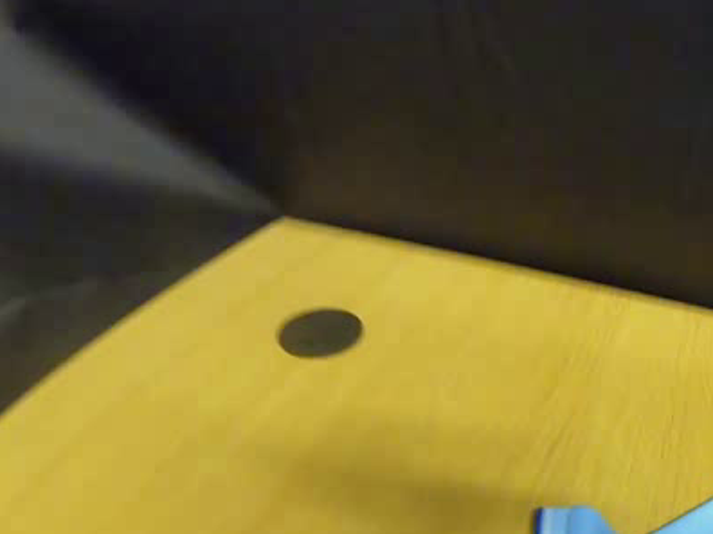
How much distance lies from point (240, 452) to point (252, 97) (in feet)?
0.846

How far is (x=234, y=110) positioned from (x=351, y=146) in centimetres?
9.7

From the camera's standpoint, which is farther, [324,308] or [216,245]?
[216,245]

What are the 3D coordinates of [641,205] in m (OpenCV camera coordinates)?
(0.163, -0.044, 0.311)

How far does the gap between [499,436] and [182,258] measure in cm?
33.0

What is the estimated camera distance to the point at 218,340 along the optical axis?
1.140 ft

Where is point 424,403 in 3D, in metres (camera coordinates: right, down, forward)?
(0.032, 0.077, 0.284)

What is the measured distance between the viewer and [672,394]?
10.61 inches

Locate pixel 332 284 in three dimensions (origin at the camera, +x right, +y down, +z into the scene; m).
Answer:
(-0.017, 0.013, 0.397)

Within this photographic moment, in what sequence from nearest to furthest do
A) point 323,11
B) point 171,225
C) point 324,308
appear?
point 323,11, point 324,308, point 171,225

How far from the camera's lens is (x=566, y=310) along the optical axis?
0.346 meters

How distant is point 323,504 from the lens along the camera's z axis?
0.757ft

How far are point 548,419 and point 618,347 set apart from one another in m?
0.078

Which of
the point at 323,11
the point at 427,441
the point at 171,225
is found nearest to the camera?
the point at 427,441

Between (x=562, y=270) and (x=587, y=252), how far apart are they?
28 millimetres

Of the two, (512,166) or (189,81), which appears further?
(189,81)

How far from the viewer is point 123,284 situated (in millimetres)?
486

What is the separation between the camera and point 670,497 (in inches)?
8.50

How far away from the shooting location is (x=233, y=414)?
0.286 meters

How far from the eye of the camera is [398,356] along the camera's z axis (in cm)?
31.9

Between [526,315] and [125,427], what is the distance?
0.249m

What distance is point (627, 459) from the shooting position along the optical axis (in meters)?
0.238

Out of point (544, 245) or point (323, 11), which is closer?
point (323, 11)
